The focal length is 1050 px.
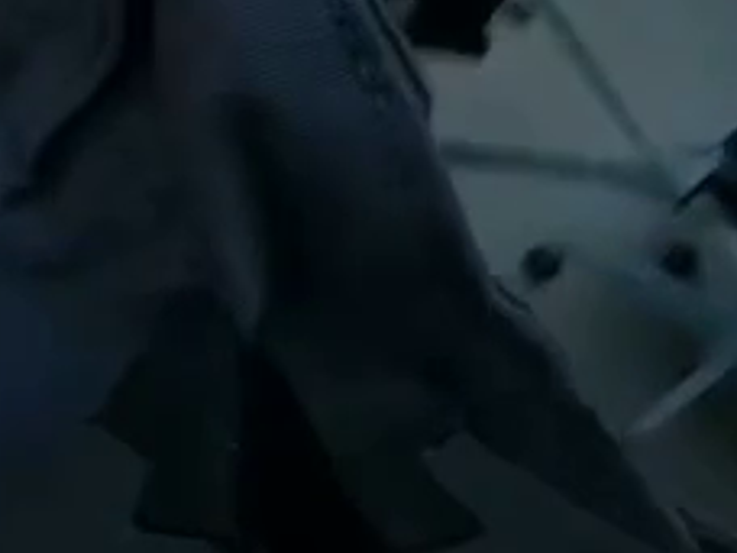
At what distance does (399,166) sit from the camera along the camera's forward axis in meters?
0.108

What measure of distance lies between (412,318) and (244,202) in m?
0.021

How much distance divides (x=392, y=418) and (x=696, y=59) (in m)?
3.112

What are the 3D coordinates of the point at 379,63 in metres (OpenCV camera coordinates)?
(0.001, -0.022, 0.107)

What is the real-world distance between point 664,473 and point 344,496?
1877mm

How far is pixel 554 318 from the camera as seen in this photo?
198.6 cm

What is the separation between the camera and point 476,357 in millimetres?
113

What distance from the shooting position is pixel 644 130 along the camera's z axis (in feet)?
8.502

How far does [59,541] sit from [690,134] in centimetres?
278.5

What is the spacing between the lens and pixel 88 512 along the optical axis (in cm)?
6.3

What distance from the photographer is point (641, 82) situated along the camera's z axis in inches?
108.13

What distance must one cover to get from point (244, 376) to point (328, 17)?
0.042 meters

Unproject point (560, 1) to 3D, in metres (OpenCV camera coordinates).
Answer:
(0.495, -0.727, 2.841)

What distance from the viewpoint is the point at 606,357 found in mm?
1993

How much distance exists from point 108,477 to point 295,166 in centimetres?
4.9

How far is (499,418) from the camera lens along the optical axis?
4.50 inches

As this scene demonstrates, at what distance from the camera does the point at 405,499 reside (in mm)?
69

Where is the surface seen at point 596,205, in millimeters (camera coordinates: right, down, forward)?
(458, -153, 2293)
